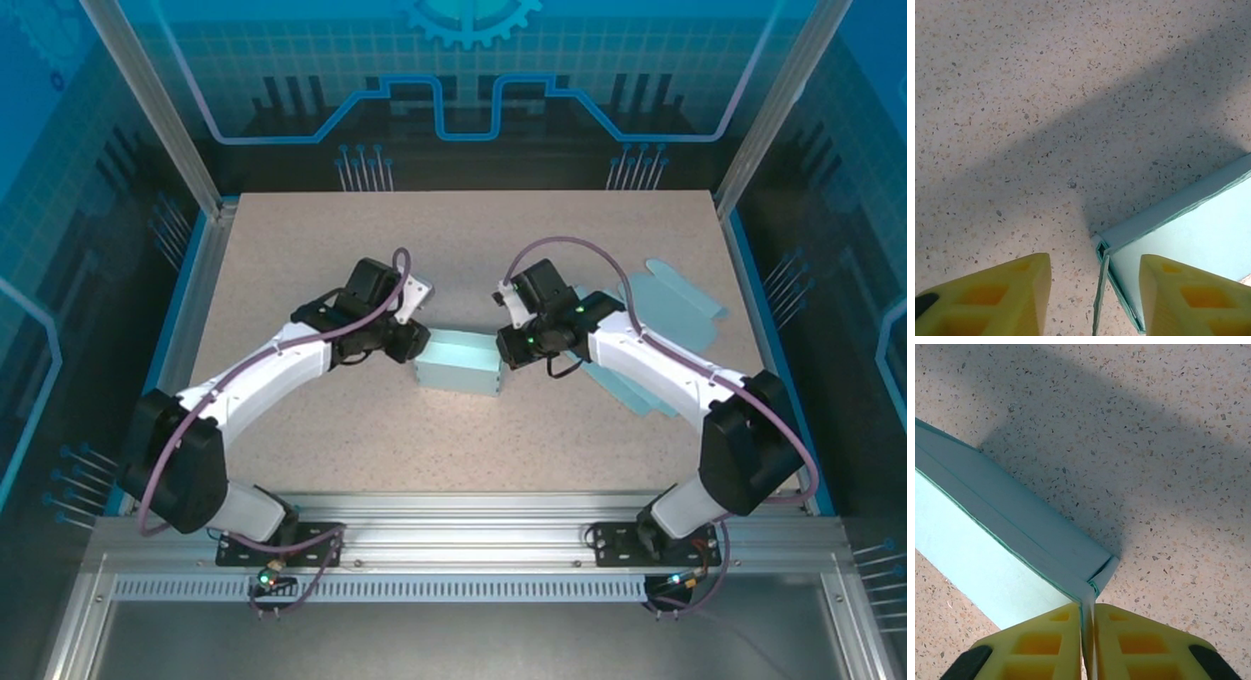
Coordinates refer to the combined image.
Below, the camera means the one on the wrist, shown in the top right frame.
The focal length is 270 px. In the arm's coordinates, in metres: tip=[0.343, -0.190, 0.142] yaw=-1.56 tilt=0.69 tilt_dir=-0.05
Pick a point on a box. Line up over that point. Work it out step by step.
Box: pixel (1217, 224)
Spot straight below the gripper: (1088, 245)
Gap right in the image ≈ 0.055 m
Gap up in the image ≈ 0.015 m
Image right, in the arm's axes = (cos(yaw), sin(yaw)) = (cos(-1.56), sin(-1.56)) = (0.011, -1.000)
Image up, in the arm's axes = (-sin(yaw), cos(yaw)) = (1.000, 0.011)
Move = gap right × image right + gap up × image up = 0.055 × (0.011, -1.000) + 0.015 × (1.000, 0.011) = (0.016, -0.055) m
New position = tip + move = (0.343, -0.190) + (0.016, -0.055) = (0.359, -0.245) m
Length of the move = √(0.016² + (-0.055)²) = 0.057 m
Lined up to begin with (within 0.02 m)? 0.057 ≥ 0.02, so no
